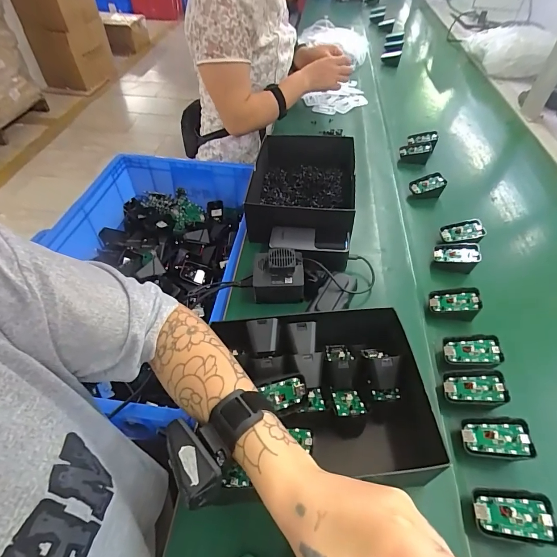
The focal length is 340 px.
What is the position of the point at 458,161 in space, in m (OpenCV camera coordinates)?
(0.447, -0.289, 0.851)

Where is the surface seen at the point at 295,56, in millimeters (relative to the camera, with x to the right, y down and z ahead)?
(51, -678, 1050)

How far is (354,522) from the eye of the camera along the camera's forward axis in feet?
0.713

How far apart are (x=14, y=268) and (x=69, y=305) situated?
45 millimetres

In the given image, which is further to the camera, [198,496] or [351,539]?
[198,496]

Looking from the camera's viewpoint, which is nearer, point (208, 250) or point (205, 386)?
point (205, 386)

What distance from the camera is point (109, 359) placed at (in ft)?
1.025

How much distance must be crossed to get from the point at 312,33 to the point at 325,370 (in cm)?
138.0

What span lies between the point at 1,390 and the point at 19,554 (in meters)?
0.090

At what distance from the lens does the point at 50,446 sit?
0.742 feet

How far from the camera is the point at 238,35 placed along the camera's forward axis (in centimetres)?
76.2

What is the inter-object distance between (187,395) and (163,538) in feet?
0.796

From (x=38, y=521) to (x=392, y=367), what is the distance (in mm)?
339

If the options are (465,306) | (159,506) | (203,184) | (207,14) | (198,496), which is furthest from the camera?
(203,184)

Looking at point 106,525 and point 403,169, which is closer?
point 106,525

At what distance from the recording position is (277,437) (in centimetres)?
27.9

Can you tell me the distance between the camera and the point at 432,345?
507 mm

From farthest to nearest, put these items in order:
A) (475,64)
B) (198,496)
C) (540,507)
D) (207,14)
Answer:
(475,64) > (207,14) > (540,507) > (198,496)

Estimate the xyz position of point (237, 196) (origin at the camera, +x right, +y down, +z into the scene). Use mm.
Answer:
(-113, -225, 937)

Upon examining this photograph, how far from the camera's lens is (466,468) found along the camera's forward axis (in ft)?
1.325

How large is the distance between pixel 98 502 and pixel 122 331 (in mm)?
129

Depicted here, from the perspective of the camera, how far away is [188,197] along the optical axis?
3.151ft

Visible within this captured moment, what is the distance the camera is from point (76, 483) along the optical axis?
0.235 meters
